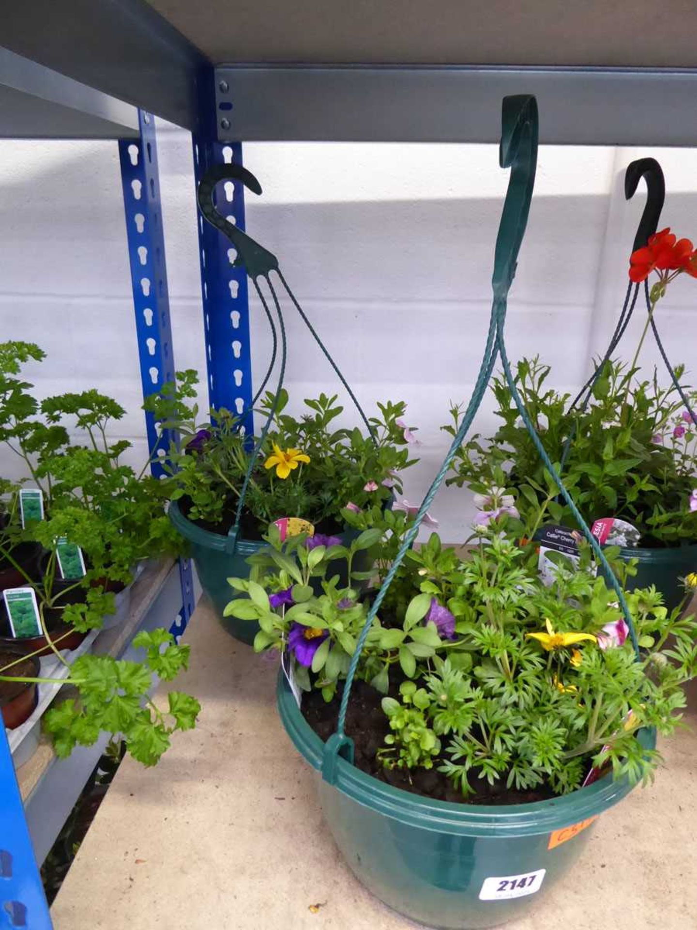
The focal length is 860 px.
- longest extent of the dark green plastic hook located at (518, 183) (cm): 13.7
